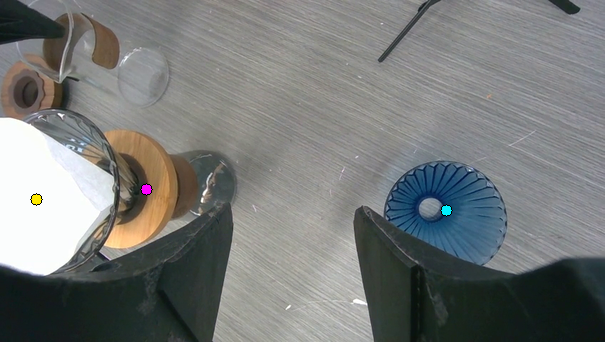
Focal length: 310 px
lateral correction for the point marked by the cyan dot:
right by 0.156 m
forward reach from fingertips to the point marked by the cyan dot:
0.093 m
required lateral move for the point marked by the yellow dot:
left
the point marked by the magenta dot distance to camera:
0.252 m
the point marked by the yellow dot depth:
0.166 m
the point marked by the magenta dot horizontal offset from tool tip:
left by 0.121 m
